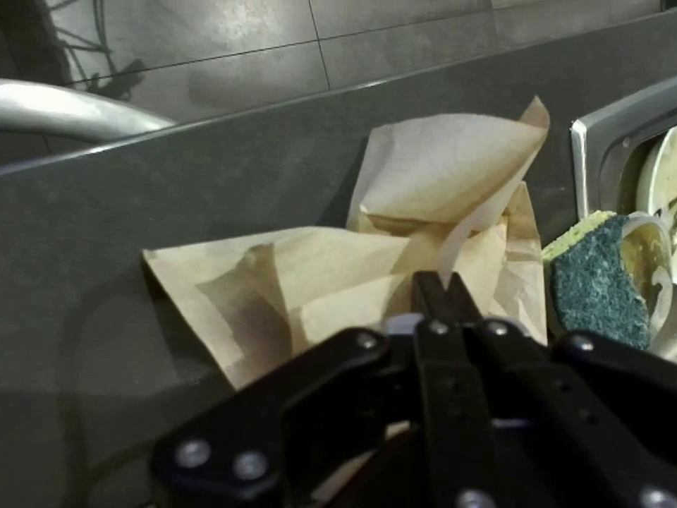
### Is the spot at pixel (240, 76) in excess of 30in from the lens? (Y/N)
Y

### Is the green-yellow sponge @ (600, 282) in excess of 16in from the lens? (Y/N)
N

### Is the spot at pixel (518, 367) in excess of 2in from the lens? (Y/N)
Y

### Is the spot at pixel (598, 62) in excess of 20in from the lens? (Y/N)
N

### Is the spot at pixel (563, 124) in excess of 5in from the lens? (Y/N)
Y

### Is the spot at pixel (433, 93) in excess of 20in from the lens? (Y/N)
N

